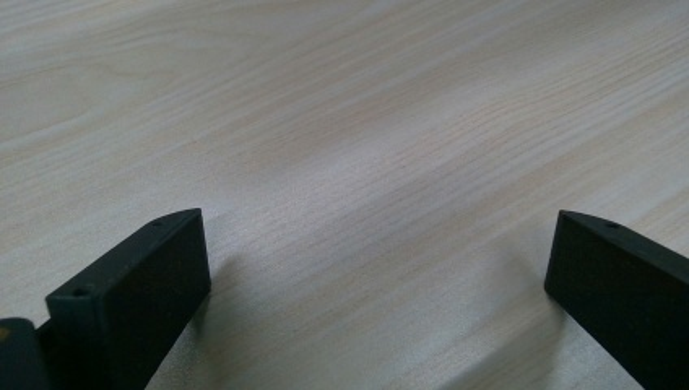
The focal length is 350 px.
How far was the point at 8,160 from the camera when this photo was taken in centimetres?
16.0

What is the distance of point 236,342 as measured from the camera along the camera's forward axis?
124 mm

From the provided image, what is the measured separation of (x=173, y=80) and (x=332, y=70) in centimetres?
8.2

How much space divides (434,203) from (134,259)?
116 millimetres

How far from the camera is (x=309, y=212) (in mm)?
151

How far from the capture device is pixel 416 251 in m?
0.14

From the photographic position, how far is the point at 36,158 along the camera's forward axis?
0.16m

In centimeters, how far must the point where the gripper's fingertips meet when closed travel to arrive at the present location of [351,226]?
3.6

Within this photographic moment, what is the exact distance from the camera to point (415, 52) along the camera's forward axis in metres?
0.19

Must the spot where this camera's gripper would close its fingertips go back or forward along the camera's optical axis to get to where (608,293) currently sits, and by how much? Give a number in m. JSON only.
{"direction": "back", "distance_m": 0.034}

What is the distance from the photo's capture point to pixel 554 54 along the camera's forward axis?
0.625 feet

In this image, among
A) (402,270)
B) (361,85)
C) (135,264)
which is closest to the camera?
(135,264)

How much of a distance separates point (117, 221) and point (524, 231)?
0.17 meters

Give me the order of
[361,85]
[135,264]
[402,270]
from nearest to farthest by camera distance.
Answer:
[135,264] < [402,270] < [361,85]

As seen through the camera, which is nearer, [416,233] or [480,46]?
[416,233]

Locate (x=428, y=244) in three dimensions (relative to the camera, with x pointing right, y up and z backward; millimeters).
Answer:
(34, -20, -144)

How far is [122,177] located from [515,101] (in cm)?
18.9

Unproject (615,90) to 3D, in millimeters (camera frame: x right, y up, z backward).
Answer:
(139, 54, -180)

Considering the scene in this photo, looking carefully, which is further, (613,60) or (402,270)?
(613,60)

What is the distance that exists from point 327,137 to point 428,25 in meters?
0.10

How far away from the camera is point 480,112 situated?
17.3 cm

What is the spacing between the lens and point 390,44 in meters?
0.19

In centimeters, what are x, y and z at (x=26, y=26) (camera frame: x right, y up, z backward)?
(-18.4, 9.8, -20.3)

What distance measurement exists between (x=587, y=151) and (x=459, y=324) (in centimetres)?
10.6

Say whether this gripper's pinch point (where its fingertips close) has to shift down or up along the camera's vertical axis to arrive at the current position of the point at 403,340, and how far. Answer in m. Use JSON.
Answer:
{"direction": "down", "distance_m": 0.044}

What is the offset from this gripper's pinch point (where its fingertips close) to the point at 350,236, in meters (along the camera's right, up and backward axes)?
(-0.007, -0.009, -0.033)

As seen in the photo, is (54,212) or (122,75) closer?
(54,212)
